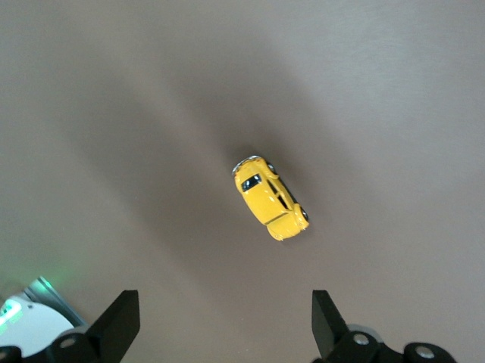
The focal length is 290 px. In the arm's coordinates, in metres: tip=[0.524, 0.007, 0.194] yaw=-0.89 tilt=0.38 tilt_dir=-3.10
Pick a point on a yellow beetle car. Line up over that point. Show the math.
Yellow beetle car: pixel (268, 198)
Going straight down, the gripper lands at: (271, 182)
Error right in the picture ≈ -0.001 m
Error up in the picture ≈ -0.015 m
Picture right, in the arm's axes = (cos(yaw), sin(yaw)) = (cos(-0.89), sin(-0.89)) = (0.629, -0.777)
Picture up, in the arm's axes = (-sin(yaw), cos(yaw)) = (0.777, 0.629)
Move = error right · picture right + error up · picture up = -0.001 · (0.629, -0.777) + (-0.015) · (0.777, 0.629) = (-0.012, -0.009) m
Target = tip + move = (0.524, 0.007) + (-0.012, -0.009) = (0.512, -0.002) m
Distance to move = √((-0.012)² + (-0.009)²) = 0.015 m
Lined up to begin with (within 0.02 m)? 0.015 < 0.02, so yes
